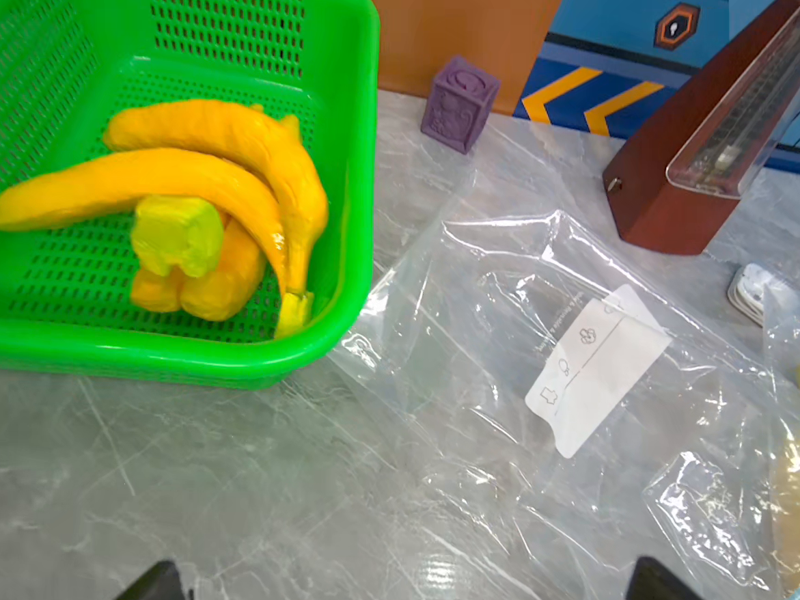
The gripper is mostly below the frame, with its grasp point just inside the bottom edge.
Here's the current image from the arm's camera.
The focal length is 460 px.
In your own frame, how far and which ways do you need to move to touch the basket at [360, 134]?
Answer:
Left: 3.2 centimeters, up: 5.6 centimeters, forward: 25.9 centimeters
